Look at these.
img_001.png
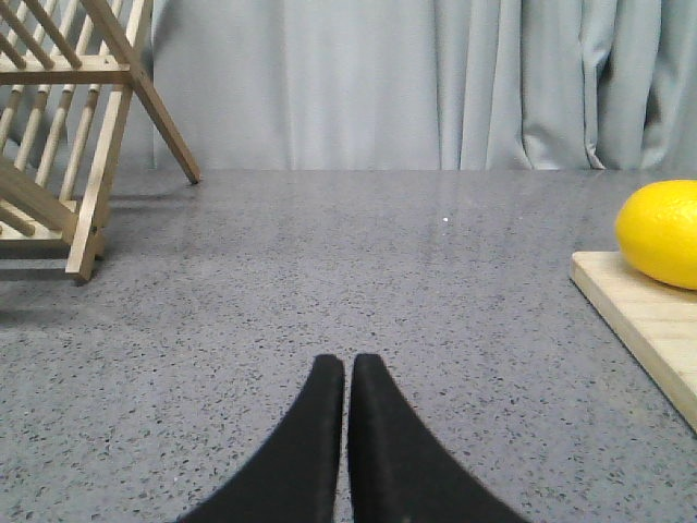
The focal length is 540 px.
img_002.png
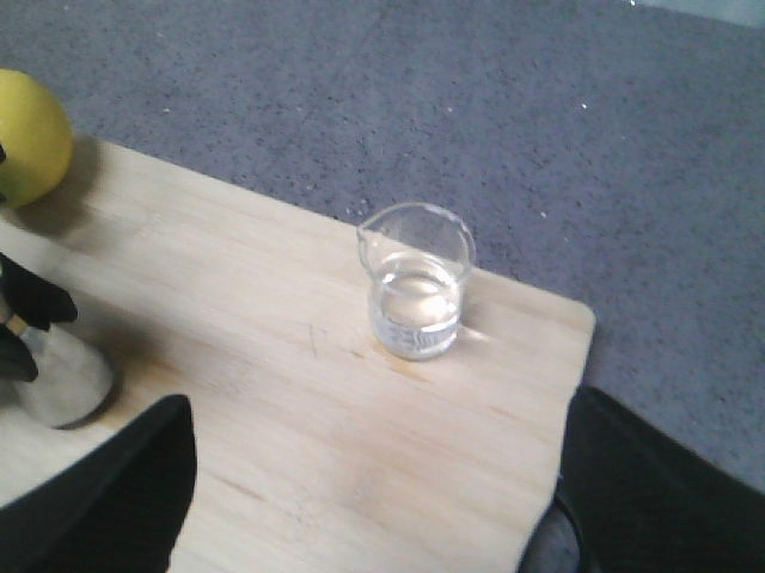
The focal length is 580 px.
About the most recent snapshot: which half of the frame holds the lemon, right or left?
Left
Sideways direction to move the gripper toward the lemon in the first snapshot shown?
Right
